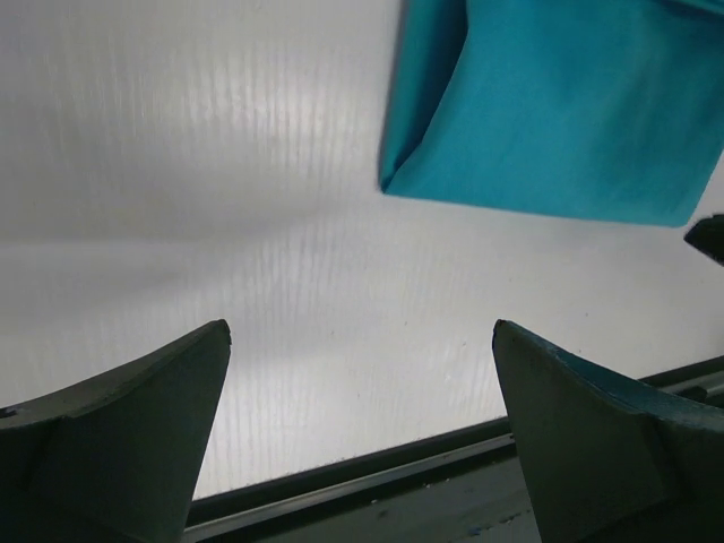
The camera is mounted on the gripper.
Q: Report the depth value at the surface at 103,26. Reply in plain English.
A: Its depth is about 0.13 metres.
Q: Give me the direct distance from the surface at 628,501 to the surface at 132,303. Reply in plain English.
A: Around 0.16 metres.
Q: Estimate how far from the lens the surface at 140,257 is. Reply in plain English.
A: The depth is 0.16 metres.
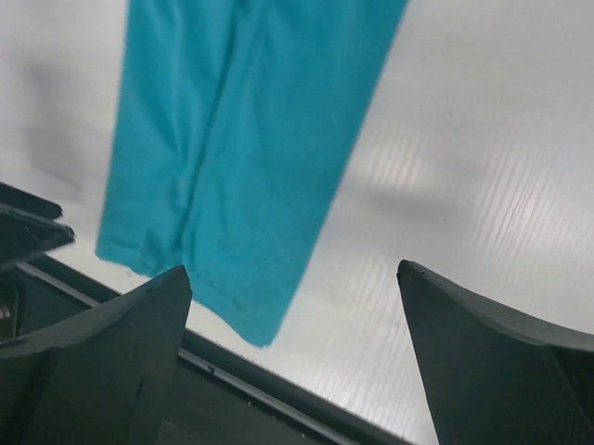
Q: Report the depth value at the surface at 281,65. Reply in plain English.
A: Its depth is about 0.27 metres.
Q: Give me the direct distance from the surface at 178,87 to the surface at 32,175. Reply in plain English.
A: Around 0.21 metres.
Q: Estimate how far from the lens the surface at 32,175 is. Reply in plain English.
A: The depth is 0.38 metres.
